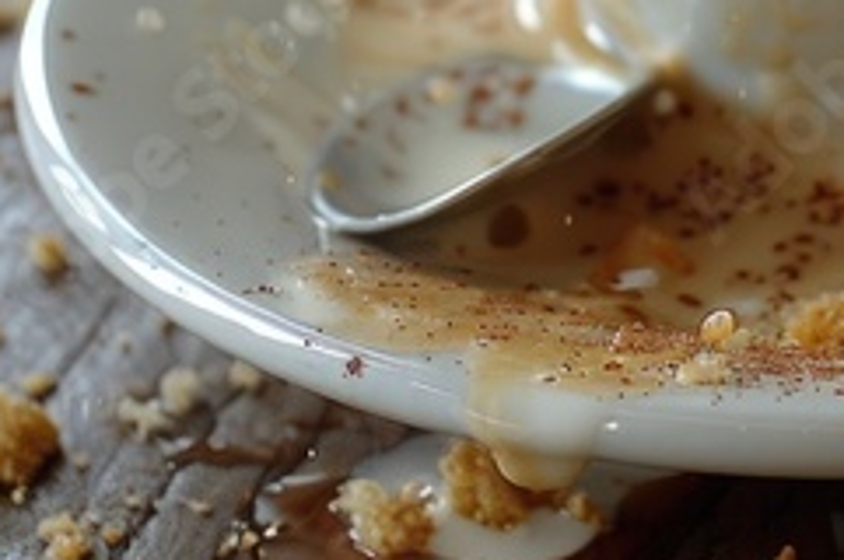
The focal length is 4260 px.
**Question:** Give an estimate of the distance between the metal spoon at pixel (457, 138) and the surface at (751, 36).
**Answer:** Approximately 2.7cm.

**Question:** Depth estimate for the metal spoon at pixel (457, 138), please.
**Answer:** Approximately 36.5cm.

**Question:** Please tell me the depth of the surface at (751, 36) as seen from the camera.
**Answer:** Approximately 36.3cm.

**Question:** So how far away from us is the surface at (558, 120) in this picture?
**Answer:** Approximately 36.6cm.

